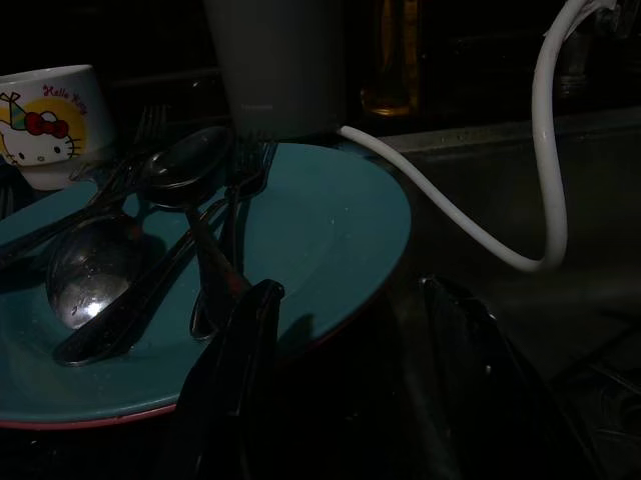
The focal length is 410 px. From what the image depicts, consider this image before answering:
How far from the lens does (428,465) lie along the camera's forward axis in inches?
5.47

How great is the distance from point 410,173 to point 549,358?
0.25 meters

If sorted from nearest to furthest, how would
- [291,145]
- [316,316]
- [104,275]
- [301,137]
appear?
1. [316,316]
2. [104,275]
3. [291,145]
4. [301,137]

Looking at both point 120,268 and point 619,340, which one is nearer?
point 120,268

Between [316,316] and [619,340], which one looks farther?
[619,340]

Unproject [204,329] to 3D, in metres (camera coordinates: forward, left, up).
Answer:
(0.155, 0.043, -0.035)

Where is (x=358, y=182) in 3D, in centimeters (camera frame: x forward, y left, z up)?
(22.9, -2.2, 3.2)

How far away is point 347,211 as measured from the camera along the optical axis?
0.22 metres

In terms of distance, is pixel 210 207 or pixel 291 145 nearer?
pixel 210 207

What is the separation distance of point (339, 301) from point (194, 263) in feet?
0.29

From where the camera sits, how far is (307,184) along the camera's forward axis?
253 mm

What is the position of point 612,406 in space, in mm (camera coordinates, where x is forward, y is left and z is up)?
(375, -275, -157)

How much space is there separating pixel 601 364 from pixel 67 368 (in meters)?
0.47

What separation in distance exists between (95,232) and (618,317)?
0.52 meters

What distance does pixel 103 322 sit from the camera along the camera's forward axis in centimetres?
15.8

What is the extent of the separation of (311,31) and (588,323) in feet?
1.39

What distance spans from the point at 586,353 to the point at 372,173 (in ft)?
1.17

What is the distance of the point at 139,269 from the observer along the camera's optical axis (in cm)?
18.9

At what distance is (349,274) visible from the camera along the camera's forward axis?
0.16 m

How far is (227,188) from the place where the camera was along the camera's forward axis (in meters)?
0.26

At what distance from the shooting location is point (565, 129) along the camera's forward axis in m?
0.39

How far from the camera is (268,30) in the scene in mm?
319

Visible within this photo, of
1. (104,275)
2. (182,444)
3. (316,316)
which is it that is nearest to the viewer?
(182,444)
